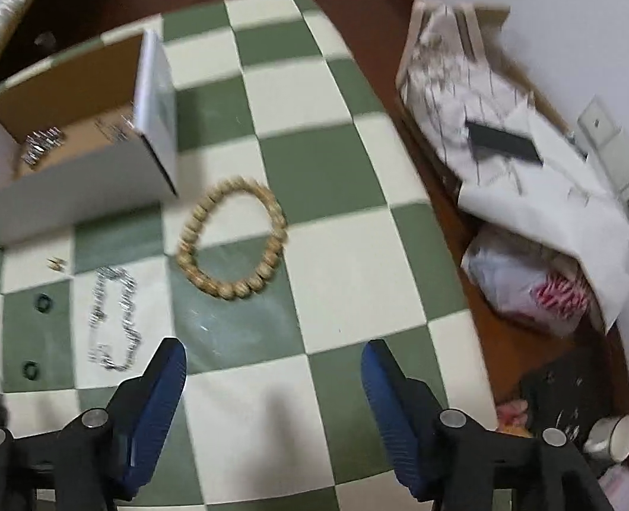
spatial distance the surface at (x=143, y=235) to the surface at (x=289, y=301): 4.4 in
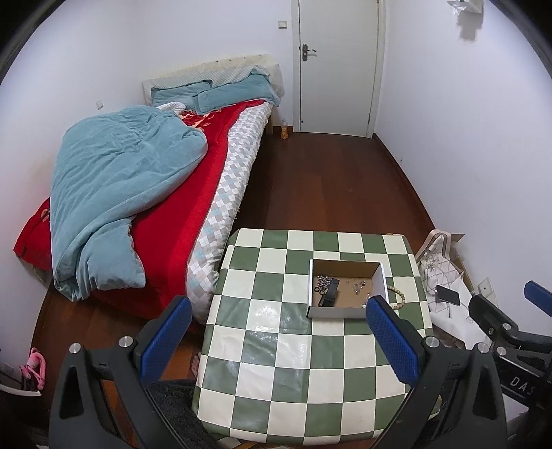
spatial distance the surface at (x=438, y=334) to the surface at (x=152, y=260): 44.7 in
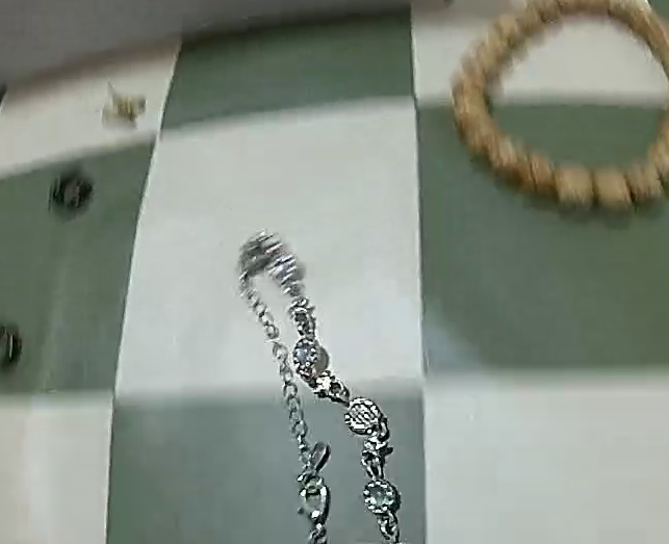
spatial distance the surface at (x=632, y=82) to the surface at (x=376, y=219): 3.3 in
